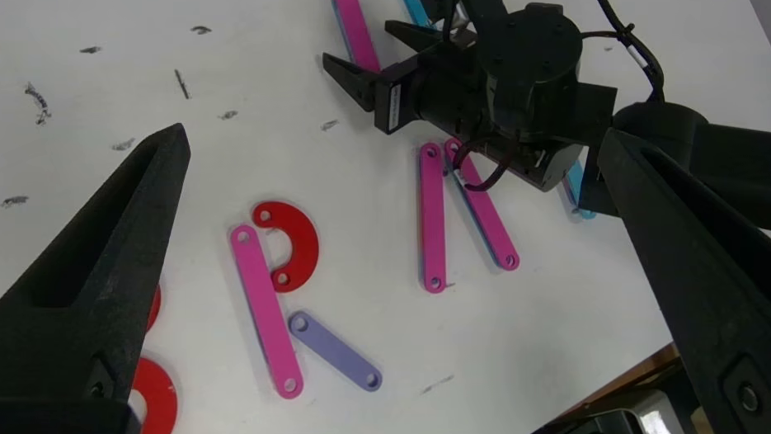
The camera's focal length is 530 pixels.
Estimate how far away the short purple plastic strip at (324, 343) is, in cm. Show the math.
Real size ~ 9.0 cm
Opposite edges: (290, 316), (379, 386)
Apparent size = sqrt((379 - 290)**2 + (386 - 316)**2) = 113 px
Depth = focal length * real size / apparent size = 530 * 9.0 / 113 = 42.2 cm
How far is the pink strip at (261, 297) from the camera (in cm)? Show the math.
Real size ~ 13.2 cm
Opposite edges: (239, 226), (293, 397)
Apparent size = sqrt((293 - 239)**2 + (397 - 226)**2) = 179 px
Depth = focal length * real size / apparent size = 530 * 13.2 / 179 = 39.1 cm
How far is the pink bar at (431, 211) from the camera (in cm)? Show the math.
Real size ~ 13.1 cm
Opposite edges: (431, 143), (433, 293)
Apparent size = sqrt((433 - 431)**2 + (293 - 143)**2) = 150 px
Depth = focal length * real size / apparent size = 530 * 13.1 / 150 = 46.3 cm
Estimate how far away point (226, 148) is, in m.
0.422
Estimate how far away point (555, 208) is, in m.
0.521
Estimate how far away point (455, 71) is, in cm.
38.8
